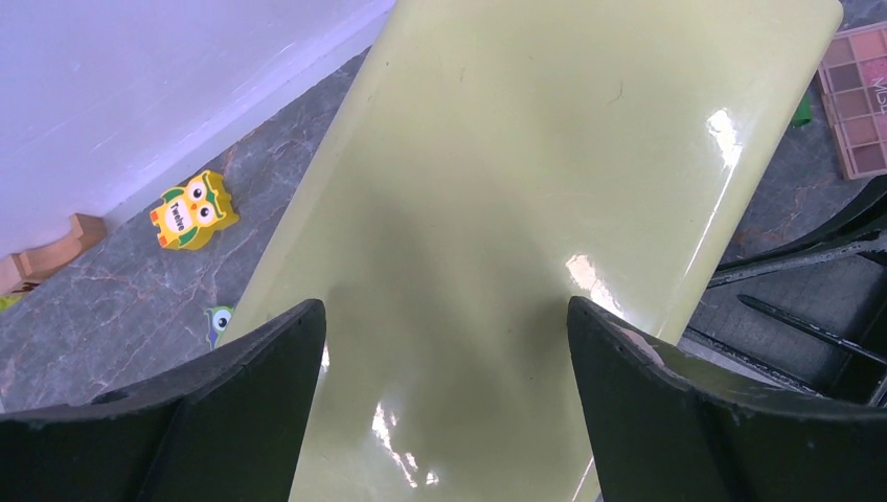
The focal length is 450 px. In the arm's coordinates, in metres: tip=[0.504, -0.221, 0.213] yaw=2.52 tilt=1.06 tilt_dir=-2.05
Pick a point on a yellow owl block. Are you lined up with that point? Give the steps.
Yellow owl block: at (192, 209)
Where the gripper would land if it went straight down: (449, 309)
Error right in the picture ≈ -0.267 m
Error up in the picture ≈ 0.093 m
Picture right, in the arm's axes = (cos(yaw), sin(yaw)) = (cos(2.52), sin(2.52)) = (-0.813, 0.582)
Picture up, in the arm's axes = (-sin(yaw), cos(yaw)) = (-0.582, -0.813)
Move = error right * picture right + error up * picture up = -0.267 * (-0.813, 0.582) + 0.093 * (-0.582, -0.813) = (0.163, -0.231) m
New position = tip + move = (0.504, -0.221) + (0.163, -0.231) = (0.667, -0.452) m
Distance to move = sqrt(0.163^2 + (-0.231)^2) = 0.283 m
Lined up (within 0.02 m)? 0.283 >= 0.02, so no
